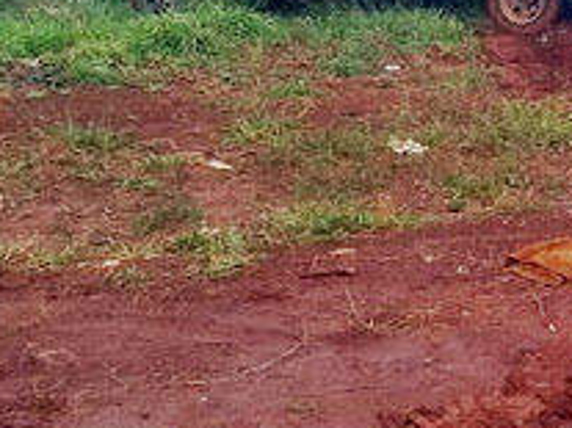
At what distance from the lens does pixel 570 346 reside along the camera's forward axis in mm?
5202

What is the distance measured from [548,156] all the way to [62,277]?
120 inches

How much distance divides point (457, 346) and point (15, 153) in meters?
4.57

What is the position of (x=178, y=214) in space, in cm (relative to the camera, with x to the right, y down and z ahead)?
(-54, 0, 744)

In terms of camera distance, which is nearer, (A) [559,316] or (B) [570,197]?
(A) [559,316]

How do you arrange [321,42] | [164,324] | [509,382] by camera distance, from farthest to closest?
[321,42]
[164,324]
[509,382]

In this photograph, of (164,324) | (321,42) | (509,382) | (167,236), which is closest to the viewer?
(509,382)

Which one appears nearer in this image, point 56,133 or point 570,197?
point 570,197

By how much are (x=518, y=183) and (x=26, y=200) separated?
8.85 ft

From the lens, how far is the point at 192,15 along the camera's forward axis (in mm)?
13087

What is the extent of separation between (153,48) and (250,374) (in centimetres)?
744

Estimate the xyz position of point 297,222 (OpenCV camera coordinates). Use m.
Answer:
(0.06, 0.04, 7.04)

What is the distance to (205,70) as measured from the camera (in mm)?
11741

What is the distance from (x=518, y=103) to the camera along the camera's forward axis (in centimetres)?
949

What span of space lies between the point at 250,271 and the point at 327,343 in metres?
1.04

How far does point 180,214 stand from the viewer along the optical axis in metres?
7.43

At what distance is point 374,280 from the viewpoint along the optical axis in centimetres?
617

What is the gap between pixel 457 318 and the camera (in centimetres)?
559

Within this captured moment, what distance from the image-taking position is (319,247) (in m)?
6.76

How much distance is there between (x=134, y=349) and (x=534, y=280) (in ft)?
5.53

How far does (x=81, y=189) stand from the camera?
819 cm

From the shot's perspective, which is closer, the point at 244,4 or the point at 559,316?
the point at 559,316

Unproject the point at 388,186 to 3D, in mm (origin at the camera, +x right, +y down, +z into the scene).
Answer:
(560, -151, 7752)
